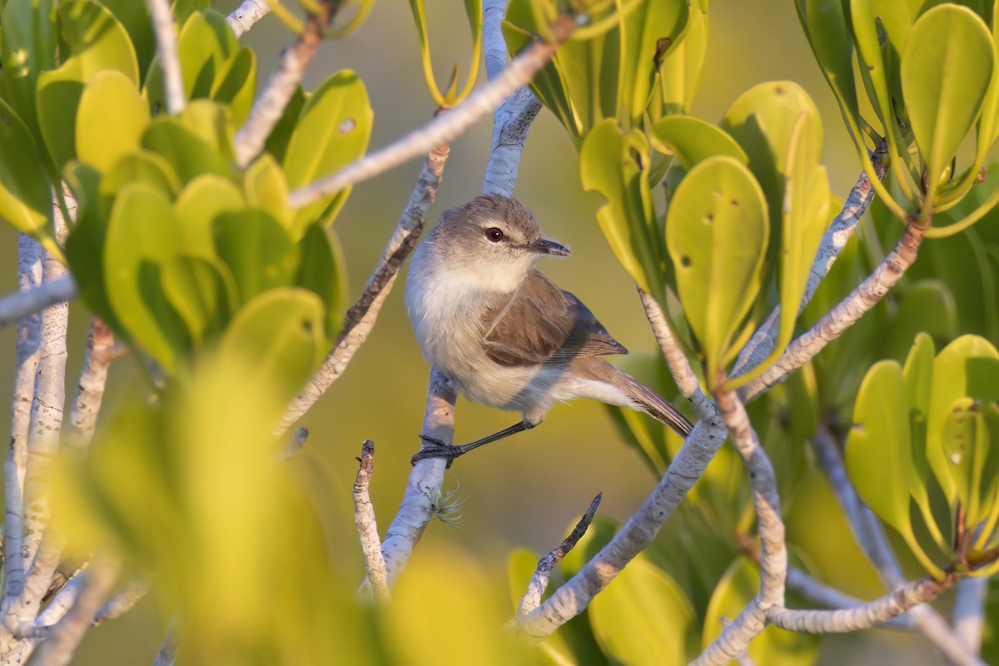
Along the viewing direction, how far away is the green leaf located at (800, 220)?

Close to 37.0 cm.

width of the smooth gray branch located at (440, 123)?

Close to 0.7 cm.

What's the depth to the smooth gray branch located at (440, 123)?

Roughly 36.5 cm from the viewpoint.

How far is the smooth gray branch located at (440, 123) from the green leaf located at (800, 220)?

10.0 cm

